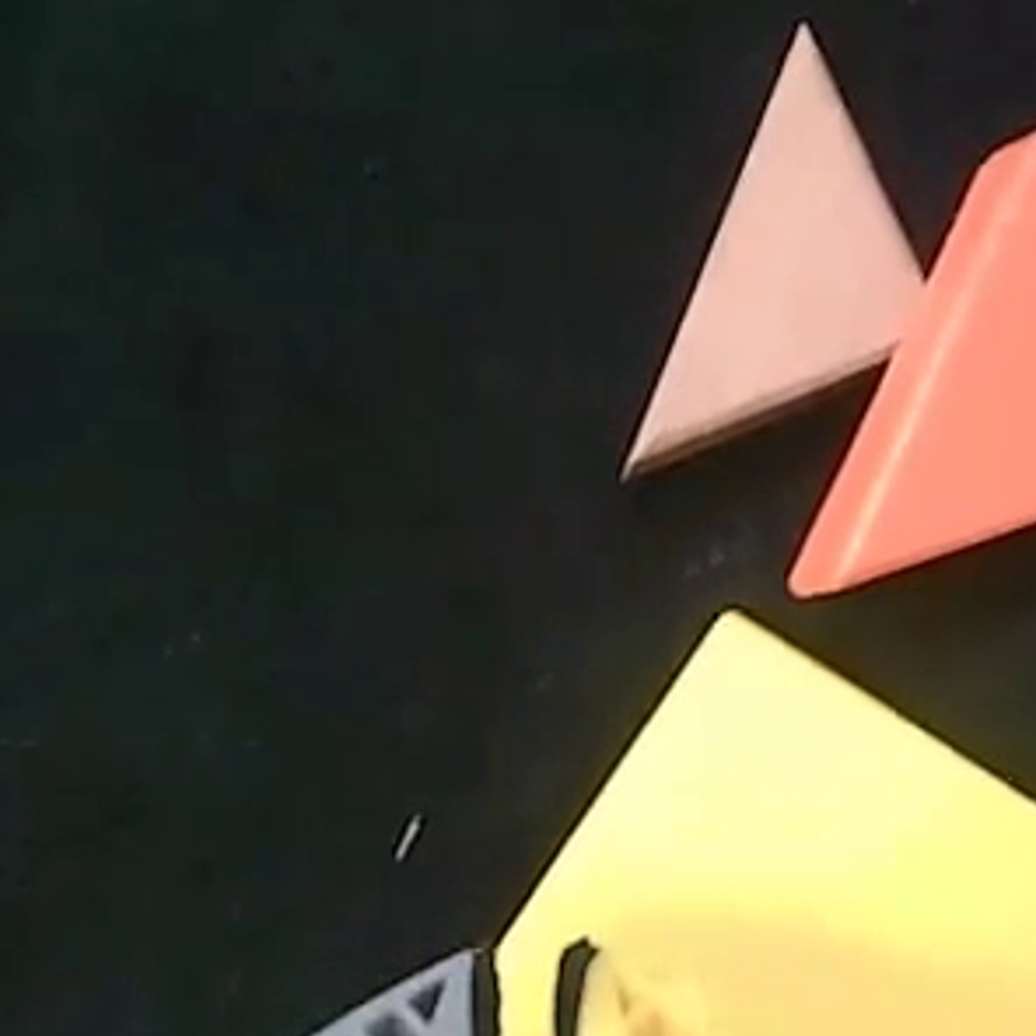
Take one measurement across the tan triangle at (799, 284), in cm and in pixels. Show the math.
True size ≈ 2.0 cm
Edge pixels: (708, 249), (904, 325)
Apparent size = √((904 - 708)² + (325 - 249)²) = 210 px
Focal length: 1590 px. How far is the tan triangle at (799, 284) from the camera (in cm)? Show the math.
Depth = focal length × true size / apparent size = 1590 × 2.0 / 210 = 15.1 cm
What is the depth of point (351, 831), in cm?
15.2
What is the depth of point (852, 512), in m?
0.145
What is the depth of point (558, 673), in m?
0.155
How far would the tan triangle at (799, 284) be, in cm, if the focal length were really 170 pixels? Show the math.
Depth = focal length × true size / apparent size = 170 × 2.0 / 210 = 1.6 cm
